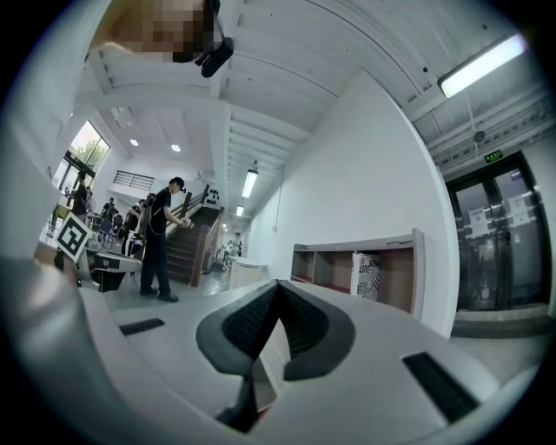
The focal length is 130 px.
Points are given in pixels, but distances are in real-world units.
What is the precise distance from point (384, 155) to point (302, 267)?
0.993m

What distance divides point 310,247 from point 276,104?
165.1cm

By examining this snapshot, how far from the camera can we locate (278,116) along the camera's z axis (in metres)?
1.366

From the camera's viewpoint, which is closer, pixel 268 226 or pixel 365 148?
pixel 365 148

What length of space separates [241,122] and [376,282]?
7.514ft

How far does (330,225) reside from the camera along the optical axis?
94.5 cm

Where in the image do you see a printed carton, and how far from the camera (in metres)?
[367, 275], 0.464 metres

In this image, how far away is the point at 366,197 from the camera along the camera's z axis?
0.685 meters

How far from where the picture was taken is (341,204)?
0.870 metres

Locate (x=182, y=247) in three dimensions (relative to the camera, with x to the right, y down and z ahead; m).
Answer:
(-2.763, 0.818, 3.101)

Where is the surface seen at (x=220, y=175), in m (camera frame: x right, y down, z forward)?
(-1.410, -0.993, 2.796)

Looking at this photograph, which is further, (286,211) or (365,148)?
(286,211)

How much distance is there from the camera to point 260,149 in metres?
2.165

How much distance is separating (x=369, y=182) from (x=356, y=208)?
17.5 cm

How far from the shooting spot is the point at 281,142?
6.468 feet

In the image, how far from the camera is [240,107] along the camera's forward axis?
1.227 meters

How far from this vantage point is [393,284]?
423 mm

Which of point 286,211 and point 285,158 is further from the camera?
point 285,158
